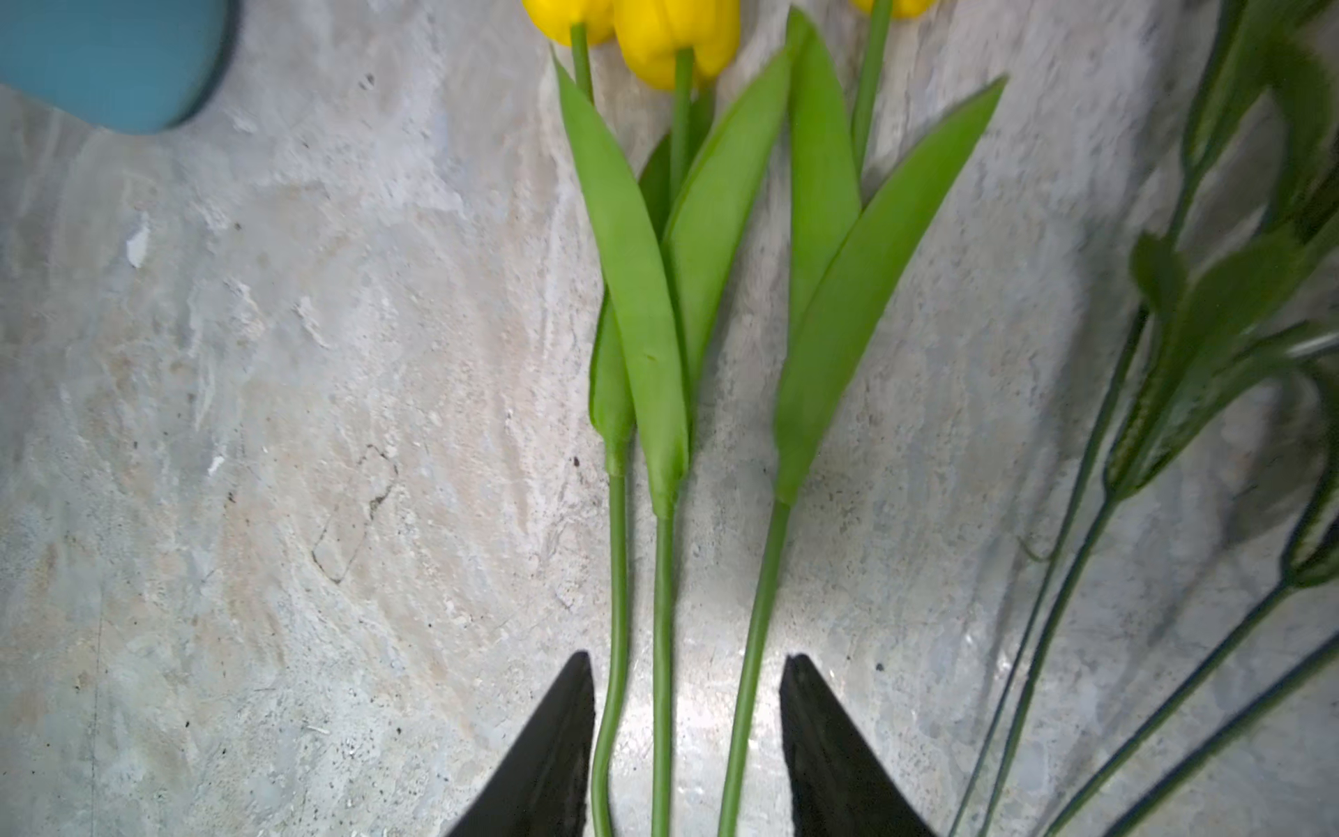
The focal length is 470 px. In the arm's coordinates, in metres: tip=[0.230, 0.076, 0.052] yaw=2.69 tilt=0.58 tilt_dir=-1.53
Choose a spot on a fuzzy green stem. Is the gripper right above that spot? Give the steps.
Fuzzy green stem: pixel (769, 573)
Going straight down, the gripper lands at: (732, 599)
Error right in the image ≈ 0.011 m
Error up in the image ≈ 0.009 m
Image right, in the arm's axes = (cos(yaw), sin(yaw)) = (cos(2.69), sin(2.69)) = (-0.900, 0.436)
Image up, in the arm's axes = (-sin(yaw), cos(yaw)) = (-0.436, -0.900)
Move = error right × image right + error up × image up = 0.011 × (-0.900, 0.436) + 0.009 × (-0.436, -0.900) = (-0.014, -0.003) m
New position = tip + move = (0.230, 0.076) + (-0.014, -0.003) = (0.216, 0.073) m
Length of the move = √((-0.014)² + (-0.003)²) = 0.014 m
Lined up (within 0.02 m)? 0.014 < 0.02, so yes
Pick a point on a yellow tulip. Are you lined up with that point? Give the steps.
Yellow tulip: pixel (657, 27)
Going straight down, the gripper lands at: (732, 599)
Error right in the image ≈ -0.017 m
Error up in the image ≈ 0.152 m
Image right, in the arm's axes = (cos(yaw), sin(yaw)) = (cos(2.69), sin(2.69)) = (-0.900, 0.436)
Image up, in the arm's axes = (-sin(yaw), cos(yaw)) = (-0.436, -0.900)
Move = error right × image right + error up × image up = -0.017 × (-0.900, 0.436) + 0.152 × (-0.436, -0.900) = (-0.051, -0.144) m
New position = tip + move = (0.230, 0.076) + (-0.051, -0.144) = (0.179, -0.068) m
Length of the move = √((-0.051)² + (-0.144)²) = 0.153 m
Lined up (within 0.02 m)? 0.153 ≥ 0.02, so no
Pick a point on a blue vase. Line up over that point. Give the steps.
Blue vase: pixel (132, 77)
Going straight down, the gripper lands at: (732, 599)
Error right in the image ≈ -0.247 m
Error up in the image ≈ 0.182 m
Image right, in the arm's axes = (cos(yaw), sin(yaw)) = (cos(2.69), sin(2.69)) = (-0.900, 0.436)
Image up, in the arm's axes = (-sin(yaw), cos(yaw)) = (-0.436, -0.900)
Move = error right × image right + error up × image up = -0.247 × (-0.900, 0.436) + 0.182 × (-0.436, -0.900) = (0.143, -0.271) m
New position = tip + move = (0.230, 0.076) + (0.143, -0.271) = (0.373, -0.195) m
Length of the move = √(0.143² + (-0.271)²) = 0.306 m
Lined up already (within 0.02 m)? 0.306 ≥ 0.02, so no
